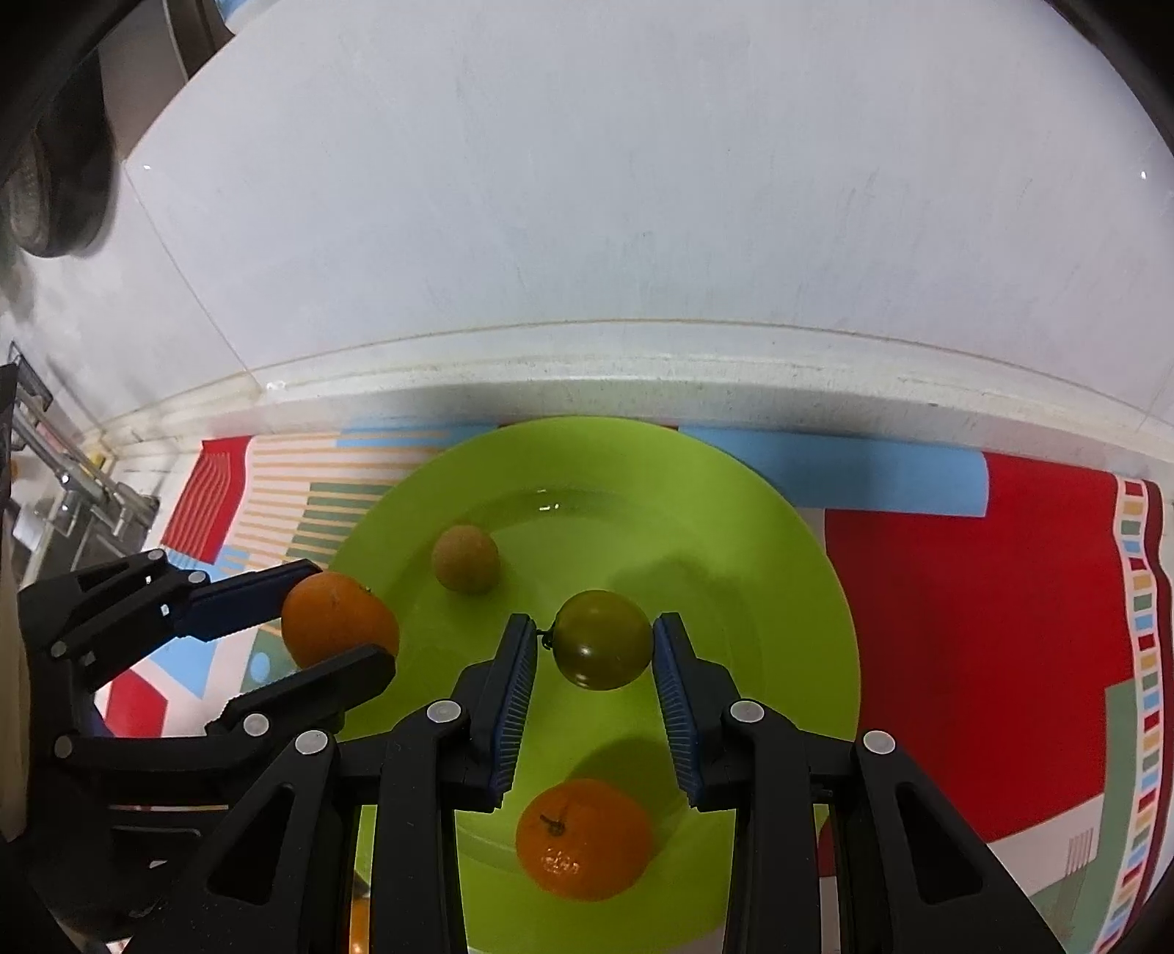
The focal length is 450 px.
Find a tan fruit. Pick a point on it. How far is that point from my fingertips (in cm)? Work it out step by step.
Where the fingertips would meet: pixel (597, 629), depth ≈ 12.9 cm
Tan fruit: pixel (464, 557), depth ≈ 16.7 cm
Ahead = object depth - fingertip depth = 16.7 - 12.9 = 3.8 cm
Right of the fingertips ≈ -5.0 cm
Down from the fingertips ≈ -1.7 cm
Straight-line distance = √(ahead² + right² + down²) = √(3.8² + (-5.0)² + (-1.7)²) = 6.5 cm
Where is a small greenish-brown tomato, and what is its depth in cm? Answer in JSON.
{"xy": [602, 638], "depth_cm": 11.3}
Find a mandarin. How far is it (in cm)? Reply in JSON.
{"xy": [582, 837], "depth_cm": 9.6}
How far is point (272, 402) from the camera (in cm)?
23.4
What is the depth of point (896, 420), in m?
0.17
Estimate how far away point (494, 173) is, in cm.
12.4
